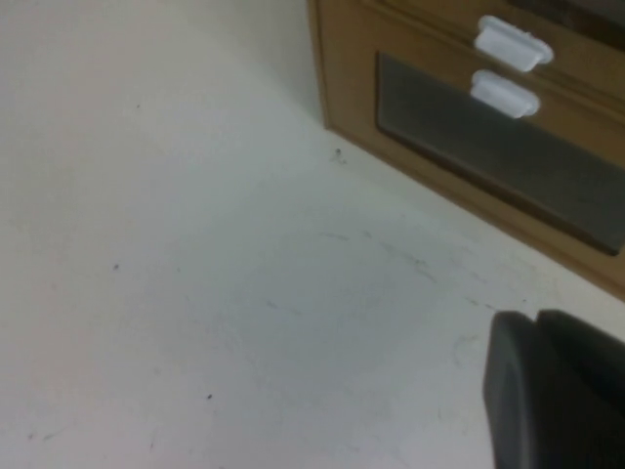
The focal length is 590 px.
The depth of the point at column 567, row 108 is 27.6 cm.
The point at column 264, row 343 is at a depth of 38.2 cm.
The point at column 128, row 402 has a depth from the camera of 37.0 cm.
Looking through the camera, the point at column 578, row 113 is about 27.4 cm away.
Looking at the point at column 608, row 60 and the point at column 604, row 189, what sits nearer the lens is the point at column 608, row 60.
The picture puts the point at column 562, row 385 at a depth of 8.4 cm.
